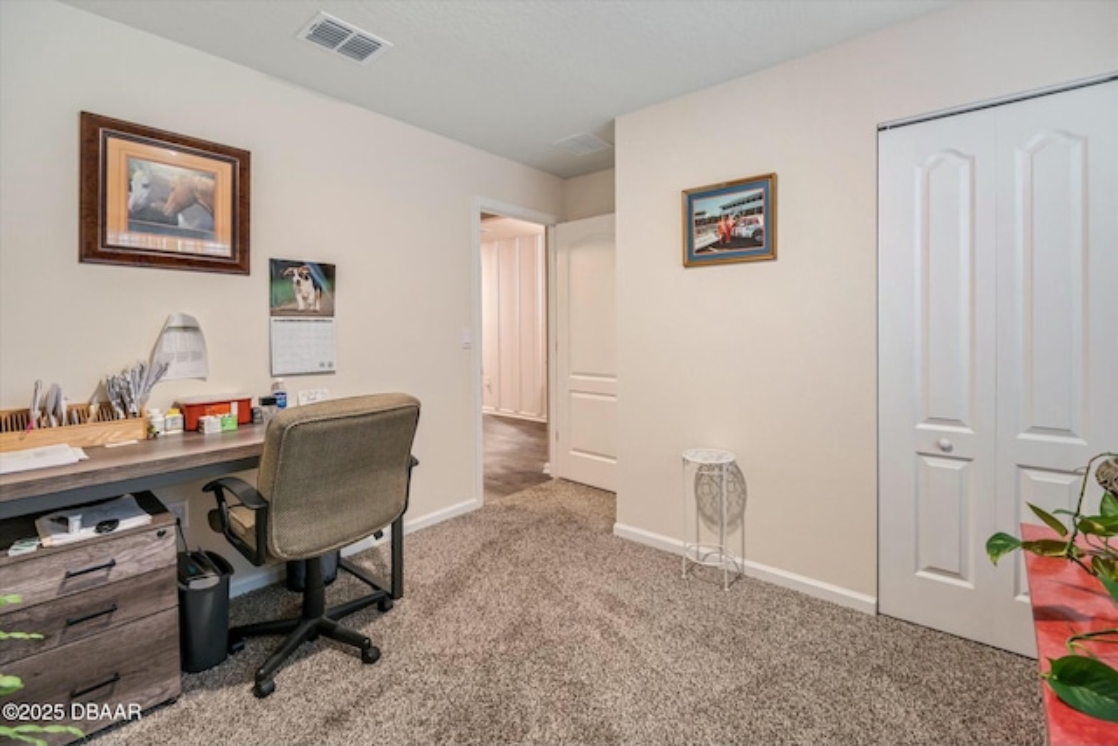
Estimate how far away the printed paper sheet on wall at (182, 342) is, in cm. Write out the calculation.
Opposite edges: (178, 312), (178, 380)
Actual span ≈ 30.4 cm
Apparent span = 380 - 312 = 68 px
Focal length ≈ 520 px
Depth = focal length × actual span / apparent span = 520 × 30.4 / 68 = 232.5 cm
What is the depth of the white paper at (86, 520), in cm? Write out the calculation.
Opposite edges: (37, 534), (145, 509)
Actual span ≈ 36.9 cm
Apparent span = √((145 - 37)² + (534 - 509)²) = 111 px
Depth = focal length × actual span / apparent span = 520 × 36.9 / 111 = 172.9 cm
